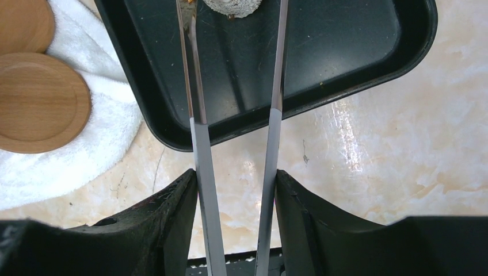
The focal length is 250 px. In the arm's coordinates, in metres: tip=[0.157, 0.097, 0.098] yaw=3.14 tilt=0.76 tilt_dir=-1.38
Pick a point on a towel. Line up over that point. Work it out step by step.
Towel: pixel (39, 176)
Going straight down, the gripper lands at: (256, 149)
Gap right in the picture: about -0.207 m
Gap up in the picture: about -0.027 m
Picture right, in the arm's axes = (cos(yaw), sin(yaw)) = (cos(3.14), sin(3.14)) = (-1.000, 0.002)
Picture up, in the arm's axes = (-sin(yaw), cos(yaw)) = (-0.002, -1.000)
Move = gap right * picture right + gap up * picture up = -0.207 * (-1.000, 0.002) + (-0.027) * (-0.002, -1.000) = (0.207, 0.027) m
New position = tip + move = (0.157, 0.097) + (0.207, 0.027) = (0.364, 0.124) m
Length of the move = sqrt(0.207^2 + 0.027^2) = 0.209 m
Already lined up (within 0.02 m)? 0.209 >= 0.02, so no
